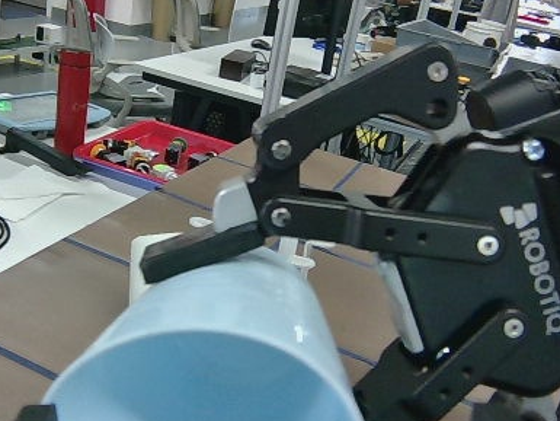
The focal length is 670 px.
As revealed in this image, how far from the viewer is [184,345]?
0.20 m

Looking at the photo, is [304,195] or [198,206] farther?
[198,206]

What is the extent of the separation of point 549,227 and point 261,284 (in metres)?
0.09

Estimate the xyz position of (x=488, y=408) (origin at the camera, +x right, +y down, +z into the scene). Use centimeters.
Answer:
(4.3, 4.1, 14.7)

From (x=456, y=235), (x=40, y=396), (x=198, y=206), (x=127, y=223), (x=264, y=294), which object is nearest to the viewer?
(x=264, y=294)

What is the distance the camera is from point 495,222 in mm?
207

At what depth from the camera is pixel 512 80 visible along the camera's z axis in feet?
0.80

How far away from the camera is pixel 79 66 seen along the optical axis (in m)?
1.28

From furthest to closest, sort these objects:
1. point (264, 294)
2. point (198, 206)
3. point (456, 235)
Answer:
1. point (198, 206)
2. point (456, 235)
3. point (264, 294)

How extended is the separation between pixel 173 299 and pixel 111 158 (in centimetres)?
118.8

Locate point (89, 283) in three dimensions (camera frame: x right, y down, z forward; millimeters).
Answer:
(-232, 89, 810)

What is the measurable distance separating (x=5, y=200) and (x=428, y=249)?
3.433ft

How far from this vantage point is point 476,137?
0.680 feet

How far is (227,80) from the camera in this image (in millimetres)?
2200

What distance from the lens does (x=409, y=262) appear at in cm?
20.9

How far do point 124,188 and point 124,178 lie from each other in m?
0.03

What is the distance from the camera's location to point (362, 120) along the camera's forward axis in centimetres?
20.4

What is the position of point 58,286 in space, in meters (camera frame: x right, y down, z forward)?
(-0.263, 0.090, 0.788)

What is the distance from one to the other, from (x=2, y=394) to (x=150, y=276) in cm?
48.6

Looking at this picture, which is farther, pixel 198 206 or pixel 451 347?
pixel 198 206

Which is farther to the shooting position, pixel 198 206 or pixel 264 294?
pixel 198 206

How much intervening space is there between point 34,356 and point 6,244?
375 mm

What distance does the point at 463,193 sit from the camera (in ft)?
0.67
